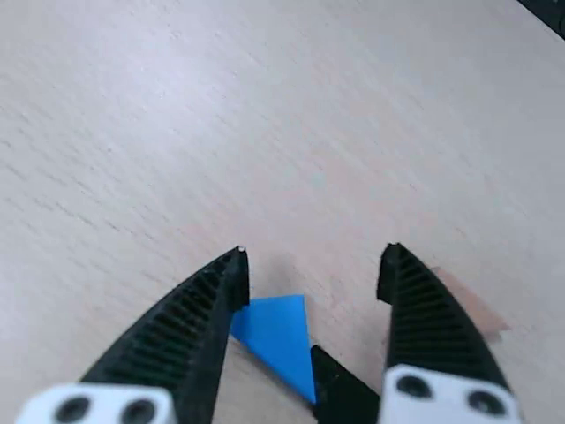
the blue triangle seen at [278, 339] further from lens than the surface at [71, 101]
No
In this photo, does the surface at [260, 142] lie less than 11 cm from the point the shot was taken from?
No
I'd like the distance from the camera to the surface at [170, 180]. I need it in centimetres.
14.8 cm
